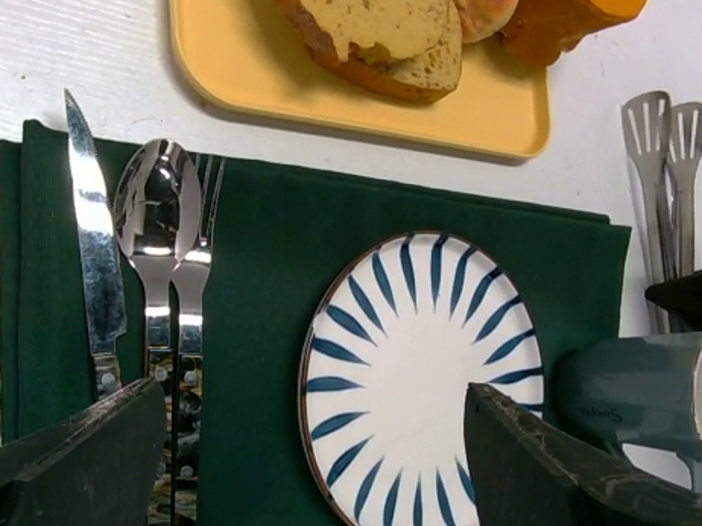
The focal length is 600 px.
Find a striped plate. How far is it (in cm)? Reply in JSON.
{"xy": [424, 318], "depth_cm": 38.6}
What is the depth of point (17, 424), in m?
0.255
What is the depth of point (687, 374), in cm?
37.3
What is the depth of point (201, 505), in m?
0.301
